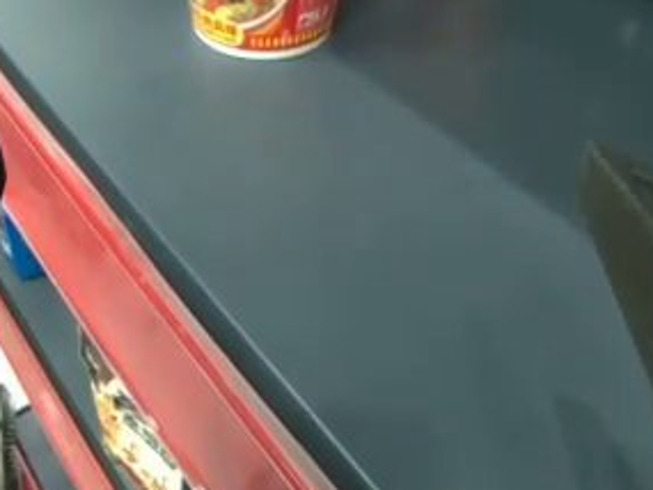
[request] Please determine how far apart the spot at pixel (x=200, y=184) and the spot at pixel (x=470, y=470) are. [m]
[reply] 0.152 meters
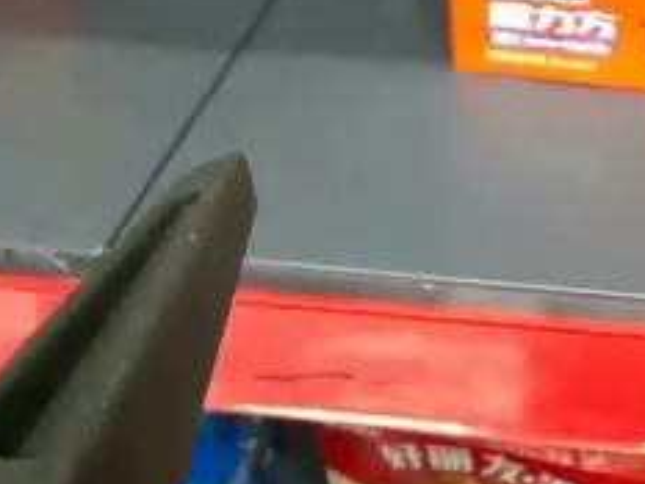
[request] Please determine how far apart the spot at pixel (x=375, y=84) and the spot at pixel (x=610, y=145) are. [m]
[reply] 0.099 meters
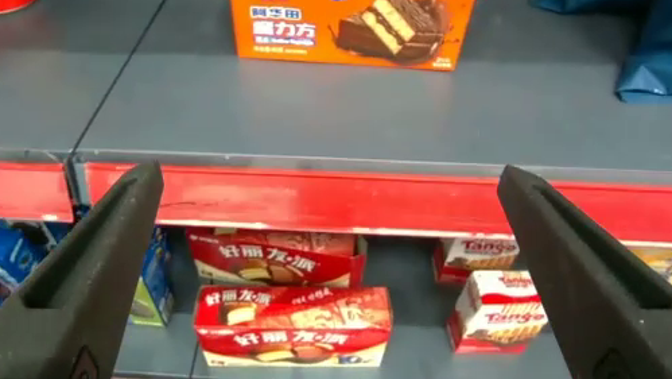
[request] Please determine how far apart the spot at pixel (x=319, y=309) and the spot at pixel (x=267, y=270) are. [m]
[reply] 0.121 meters
